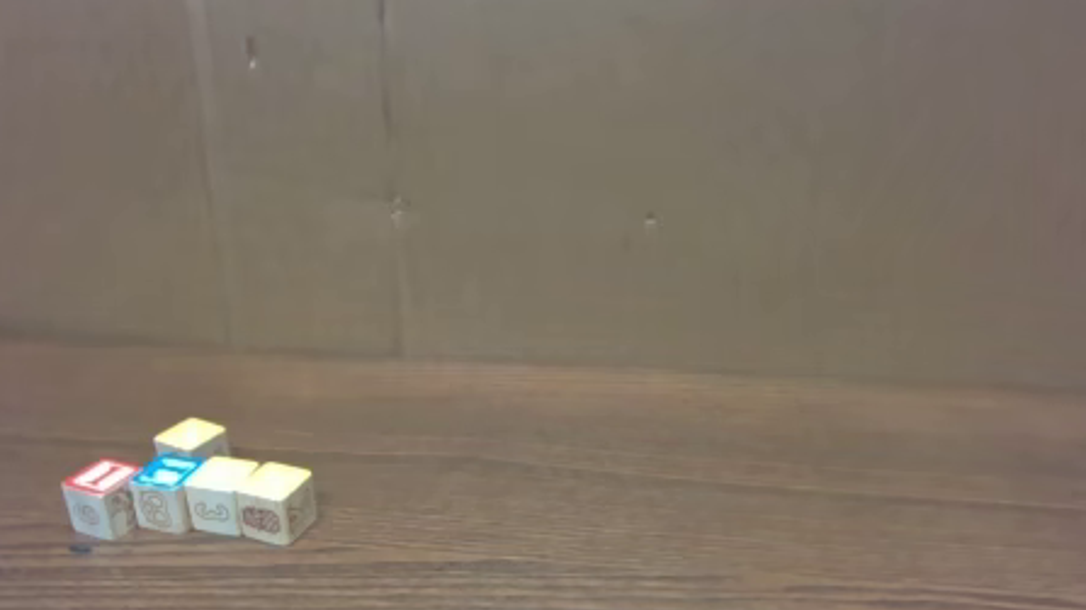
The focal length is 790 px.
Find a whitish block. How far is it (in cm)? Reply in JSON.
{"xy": [98, 494], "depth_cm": 41.1}
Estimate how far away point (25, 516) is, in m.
0.443
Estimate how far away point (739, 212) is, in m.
0.568
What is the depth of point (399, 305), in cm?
62.9
